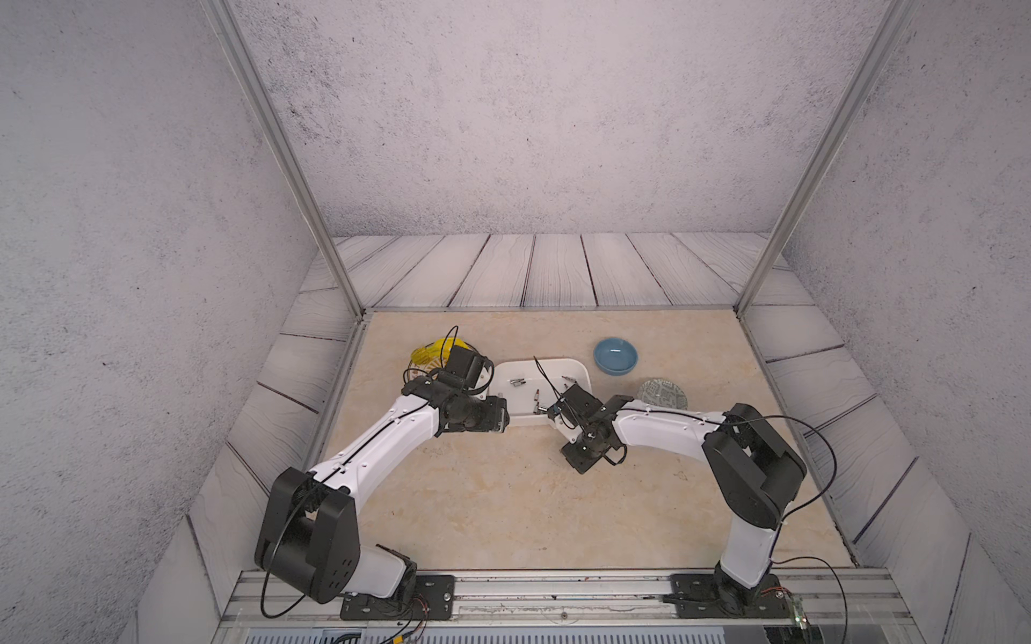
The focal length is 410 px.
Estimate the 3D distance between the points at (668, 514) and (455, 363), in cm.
55.2
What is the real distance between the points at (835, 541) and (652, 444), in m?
0.533
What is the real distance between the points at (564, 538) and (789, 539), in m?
0.449
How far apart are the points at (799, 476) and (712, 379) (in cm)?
58.1
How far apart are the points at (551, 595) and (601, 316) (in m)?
0.740
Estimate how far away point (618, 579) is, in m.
0.777
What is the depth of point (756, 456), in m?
0.532
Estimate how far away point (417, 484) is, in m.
0.889
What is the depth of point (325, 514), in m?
0.414
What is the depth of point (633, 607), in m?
0.735
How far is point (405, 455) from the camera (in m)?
0.537
